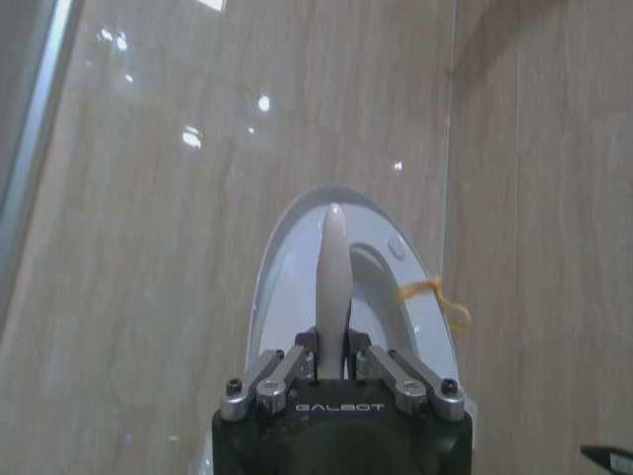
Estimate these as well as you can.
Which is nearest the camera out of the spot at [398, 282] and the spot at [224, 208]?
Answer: spot at [398, 282]
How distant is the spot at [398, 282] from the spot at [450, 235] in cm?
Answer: 60.1
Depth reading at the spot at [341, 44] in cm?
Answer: 101.6
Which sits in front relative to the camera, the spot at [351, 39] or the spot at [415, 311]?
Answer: spot at [415, 311]
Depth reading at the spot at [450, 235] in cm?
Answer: 108.1
